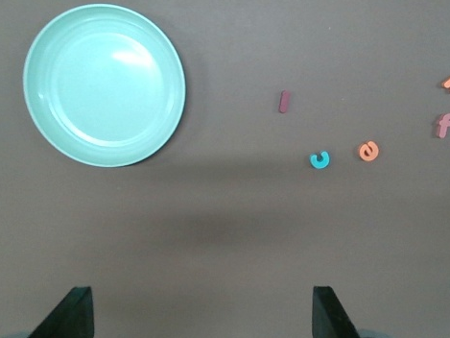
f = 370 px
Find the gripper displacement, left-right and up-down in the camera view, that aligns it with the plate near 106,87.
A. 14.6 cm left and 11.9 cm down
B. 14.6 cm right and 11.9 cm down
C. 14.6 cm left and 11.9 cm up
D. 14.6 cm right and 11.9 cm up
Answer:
C. 14.6 cm left and 11.9 cm up
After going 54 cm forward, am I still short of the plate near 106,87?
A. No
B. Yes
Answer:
A. No
